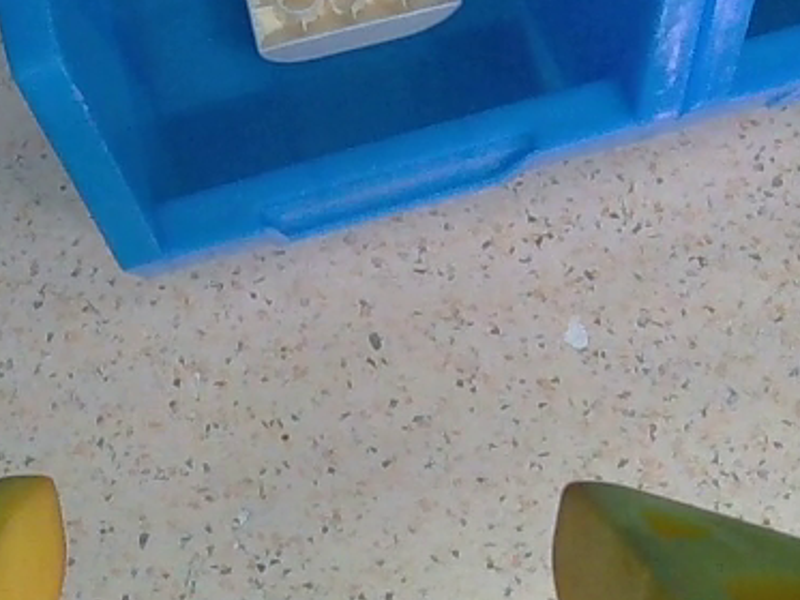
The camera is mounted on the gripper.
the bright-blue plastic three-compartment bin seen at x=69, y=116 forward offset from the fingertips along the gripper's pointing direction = 9.7cm
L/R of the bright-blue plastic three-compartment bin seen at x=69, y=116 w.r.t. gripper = left
